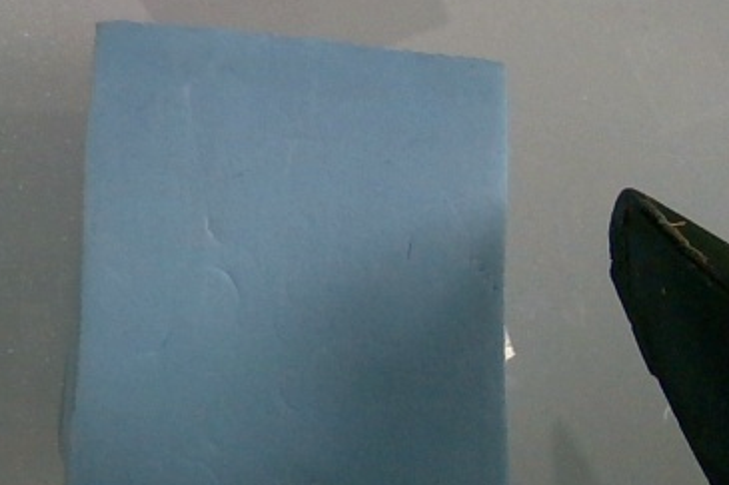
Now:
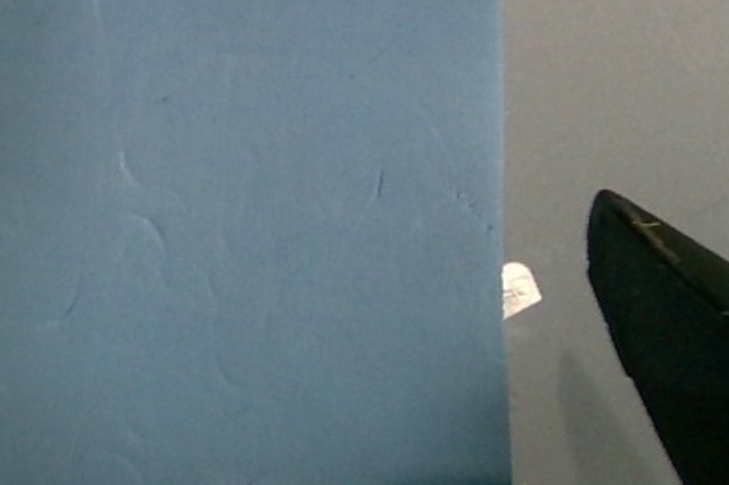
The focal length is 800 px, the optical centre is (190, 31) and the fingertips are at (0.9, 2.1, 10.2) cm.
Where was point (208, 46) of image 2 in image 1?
[275, 133]
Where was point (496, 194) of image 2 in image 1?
[501, 261]
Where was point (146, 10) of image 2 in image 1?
[227, 101]
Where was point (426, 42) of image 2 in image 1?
[447, 135]
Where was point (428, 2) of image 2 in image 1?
[449, 102]
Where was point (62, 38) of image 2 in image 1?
[158, 122]
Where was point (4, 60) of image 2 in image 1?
[110, 139]
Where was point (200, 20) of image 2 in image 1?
[269, 111]
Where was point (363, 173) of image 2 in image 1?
[396, 240]
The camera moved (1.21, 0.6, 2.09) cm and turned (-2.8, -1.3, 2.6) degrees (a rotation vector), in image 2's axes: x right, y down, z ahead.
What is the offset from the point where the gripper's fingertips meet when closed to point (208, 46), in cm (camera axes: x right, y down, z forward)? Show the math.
In image 1: (275, 133)
Lens distortion: small
Corrected for the turn = (275, 133) rotated by (2.8, 1.3, -2.6) degrees = (297, 89)
Disparity in x = 297 - 208 = 89 px
Pixels from centre = 297 - 190 = 107 px
Depth = (focal length × move right - pixels from centre × move ahead) / disparity = (800 × 1.21 - 107 × 2.09) / 89 = (968 - 223.63) / 89 = 744.37 / 89 = 8.4 cm
Right of the camera = (x - centre x) × depth / focal length = (208 - 190) × 8.4 / 800 = 0.2 cm
Down from the camera = (y - centre y) × depth / focal length = (46 - 31) × 8.4 / 800 = 0.2 cm
Offset = (right, down, depth) - fingertips = (0.2, 0.2, 8.4) - (0.9, 2.1, 10.2) = (-0.7, -1.9, -1.8) cm
Would closing now pinch that exact spot? no
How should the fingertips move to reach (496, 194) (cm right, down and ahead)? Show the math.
In image 1: (501, 261)
Lens distortion: small
Corrected for the turn = (501, 261) rotated by (2.8, 1.3, -2.6) degrees = (527, 207)
Disparity in x = 527 - 496 = 31 px
Pixels from centre = 527 - 190 = 337 px
Depth = (focal length × move right - pixels from centre × move ahead) / disparity = (800 × 1.21 - 337 × 2.09) / 31 = (968 - 704.33) / 31 = 263.67 / 31 = 8.5 cm
Right of the camera = (x - centre x) × depth / focal length = (496 - 190) × 8.5 / 800 = 3.3 cm
Down from the camera = (y - centre y) × depth / focal length = (194 - 31) × 8.5 / 800 = 1.7 cm
Offset = (right, down, depth) - fingertips = (3.3, 1.7, 8.5) - (0.9, 2.1, 10.2) = (2.4, -0.4, -1.7) cm
Would closing now pinch that exact spot? maybe
